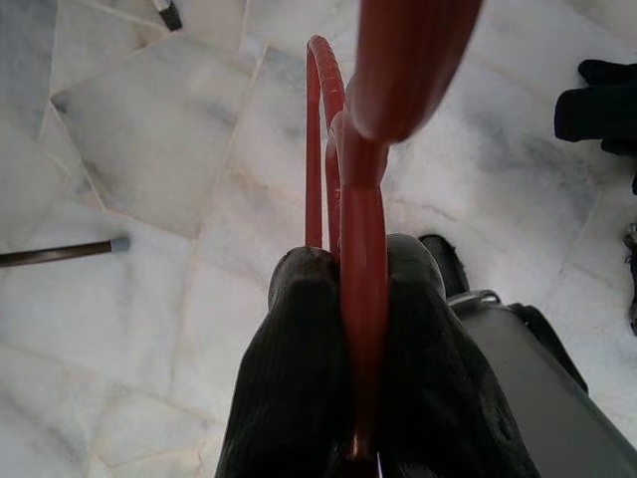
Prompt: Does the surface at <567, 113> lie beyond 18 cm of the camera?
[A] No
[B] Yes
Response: B

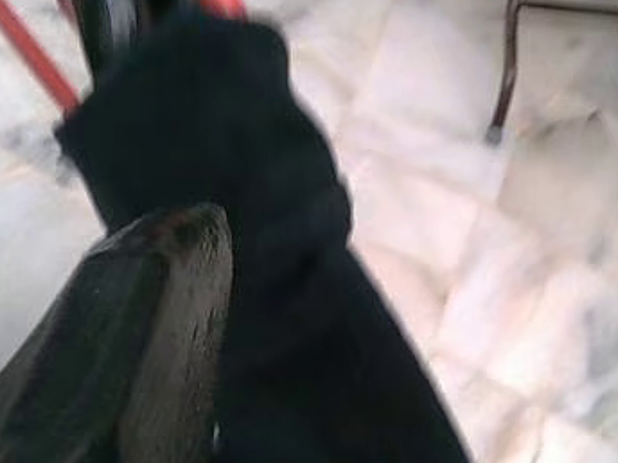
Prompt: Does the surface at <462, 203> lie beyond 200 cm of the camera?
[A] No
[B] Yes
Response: A

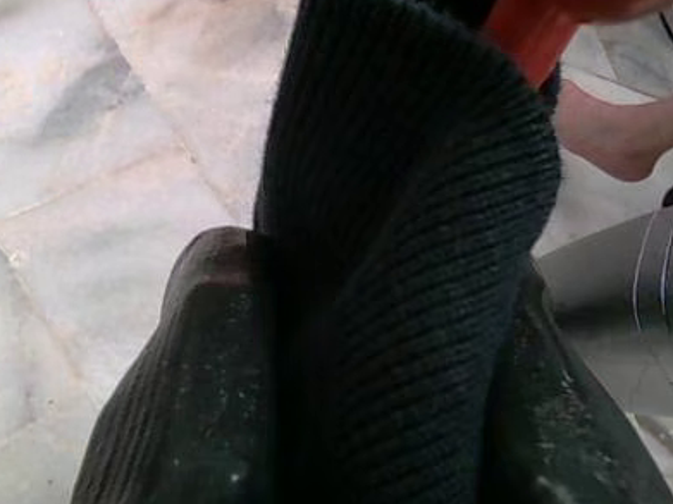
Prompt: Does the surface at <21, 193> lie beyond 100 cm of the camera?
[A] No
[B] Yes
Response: A

